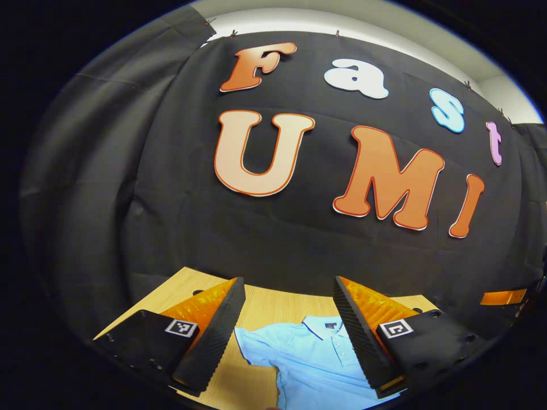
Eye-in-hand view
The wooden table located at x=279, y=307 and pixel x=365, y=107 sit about 0.830 m from each other.
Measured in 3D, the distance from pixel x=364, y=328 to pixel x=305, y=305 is 0.583 m.
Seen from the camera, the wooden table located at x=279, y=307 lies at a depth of 0.519 m.
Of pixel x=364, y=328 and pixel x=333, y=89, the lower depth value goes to pixel x=364, y=328.
